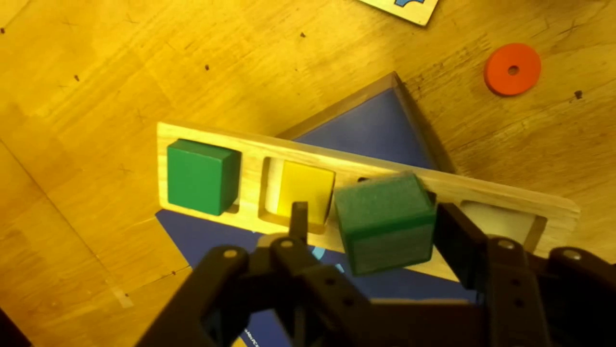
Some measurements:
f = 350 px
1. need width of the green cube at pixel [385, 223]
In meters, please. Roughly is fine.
0.04 meters wide.
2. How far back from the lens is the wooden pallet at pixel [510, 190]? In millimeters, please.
Somewhere near 169 millimeters.
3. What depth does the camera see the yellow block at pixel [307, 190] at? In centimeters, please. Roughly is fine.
That's 19 centimeters.
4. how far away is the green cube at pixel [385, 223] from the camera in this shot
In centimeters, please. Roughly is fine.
Depth: 15 centimeters.
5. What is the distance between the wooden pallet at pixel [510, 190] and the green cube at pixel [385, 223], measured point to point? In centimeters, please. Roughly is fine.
Around 7 centimeters.
